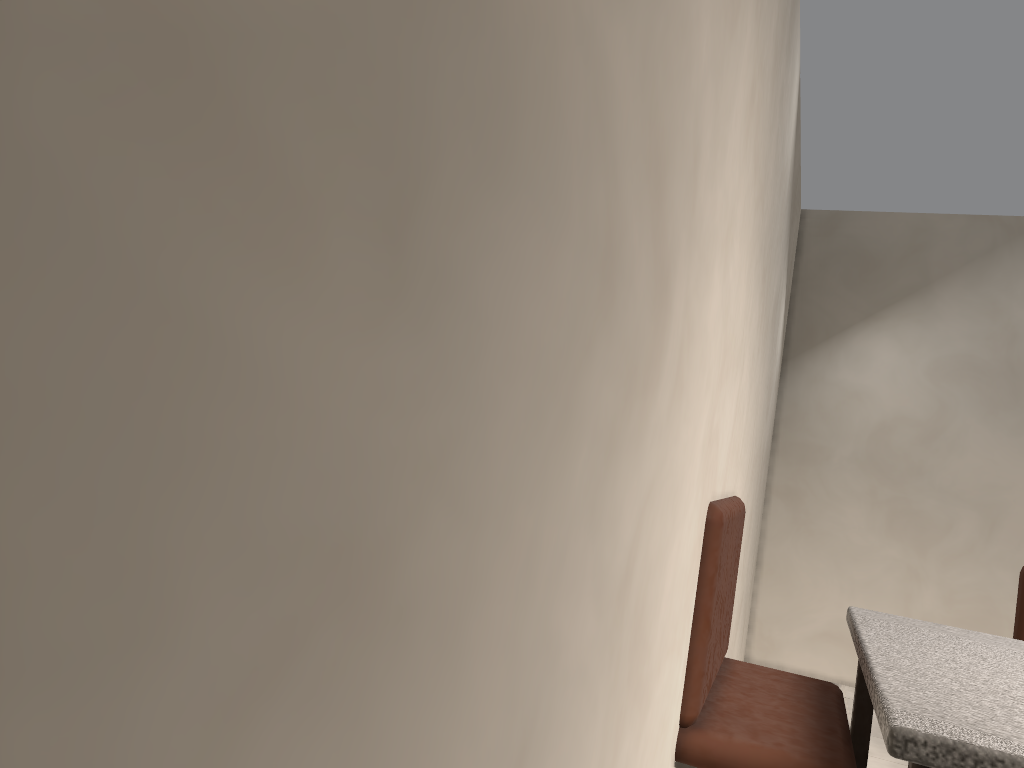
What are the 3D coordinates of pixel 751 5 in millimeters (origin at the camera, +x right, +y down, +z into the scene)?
(477, -753, 1542)

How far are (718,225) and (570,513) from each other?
35.52 inches

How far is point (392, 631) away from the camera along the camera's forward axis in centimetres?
43.3

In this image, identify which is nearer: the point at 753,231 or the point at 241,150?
the point at 241,150

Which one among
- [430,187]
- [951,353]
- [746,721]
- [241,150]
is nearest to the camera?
[241,150]

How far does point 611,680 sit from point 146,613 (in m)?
0.855

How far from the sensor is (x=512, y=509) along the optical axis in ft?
1.941

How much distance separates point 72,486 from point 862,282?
501.8cm

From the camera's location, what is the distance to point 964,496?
171.62 inches

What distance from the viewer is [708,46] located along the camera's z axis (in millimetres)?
1147

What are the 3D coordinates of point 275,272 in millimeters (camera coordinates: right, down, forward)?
(-94, -44, 306)

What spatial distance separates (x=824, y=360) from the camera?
469.8 centimetres

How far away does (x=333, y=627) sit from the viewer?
37.6cm

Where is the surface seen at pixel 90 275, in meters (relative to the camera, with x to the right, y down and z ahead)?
(-0.125, -0.032, 0.230)

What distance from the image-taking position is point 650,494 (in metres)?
1.128

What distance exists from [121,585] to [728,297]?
164.3 centimetres

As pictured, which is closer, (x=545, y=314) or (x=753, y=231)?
(x=545, y=314)

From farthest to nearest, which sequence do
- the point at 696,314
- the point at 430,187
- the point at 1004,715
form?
the point at 1004,715
the point at 696,314
the point at 430,187

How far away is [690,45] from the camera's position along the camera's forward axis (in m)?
1.021

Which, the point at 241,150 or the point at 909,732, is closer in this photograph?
the point at 241,150

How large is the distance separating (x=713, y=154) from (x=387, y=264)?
1062mm

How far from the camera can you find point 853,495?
14.952ft

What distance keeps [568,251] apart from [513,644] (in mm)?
326
